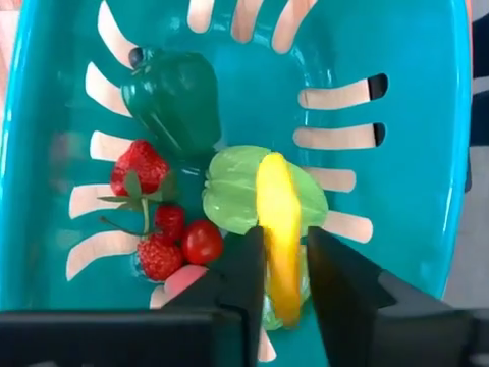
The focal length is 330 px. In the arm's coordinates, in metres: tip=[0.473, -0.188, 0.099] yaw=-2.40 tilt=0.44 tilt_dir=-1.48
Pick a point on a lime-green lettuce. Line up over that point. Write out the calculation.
Lime-green lettuce: at (233, 193)
Spot straight below the gripper: (243, 221)
Gap right in the picture ~ -0.005 m
Gap up in the picture ~ 0.015 m
Picture right, in the arm's axes = (cos(yaw), sin(yaw)) = (cos(-2.40), sin(-2.40)) = (-0.737, -0.675)
Picture up, in the arm's axes = (-sin(yaw), cos(yaw)) = (0.675, -0.737)
Move = gap right * picture right + gap up * picture up = -0.005 * (-0.737, -0.675) + 0.015 * (0.675, -0.737) = (0.014, -0.008) m
Target = tip + move = (0.473, -0.188) + (0.014, -0.008) = (0.487, -0.196) m
Length of the move = sqrt(0.014**2 + (-0.008)**2) = 0.016 m
Already lined up (within 0.02 m)? 0.016 < 0.02, so yes
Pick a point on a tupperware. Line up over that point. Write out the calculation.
Tupperware: at (422, 153)
Spot straight below the gripper: (243, 221)
Gap right in the picture ~ 0.073 m
Gap up in the picture ~ 0.034 m
Picture right, in the arm's axes = (cos(yaw), sin(yaw)) = (cos(-2.40), sin(-2.40)) = (-0.737, -0.675)
Picture up, in the arm's axes = (-sin(yaw), cos(yaw)) = (0.675, -0.737)
Move = gap right * picture right + gap up * picture up = 0.073 * (-0.737, -0.675) + 0.034 * (0.675, -0.737) = (-0.031, -0.074) m
Target = tip + move = (0.473, -0.188) + (-0.031, -0.074) = (0.442, -0.262) m
Length of the move = sqrt((-0.031)**2 + (-0.074)**2) = 0.080 m
Already lined up (within 0.02 m)? 0.080 >= 0.02, so no
